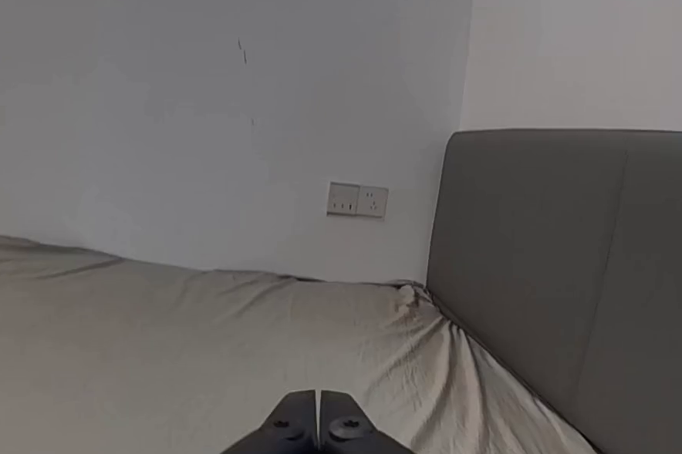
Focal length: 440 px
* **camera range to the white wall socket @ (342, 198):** 129.3 centimetres
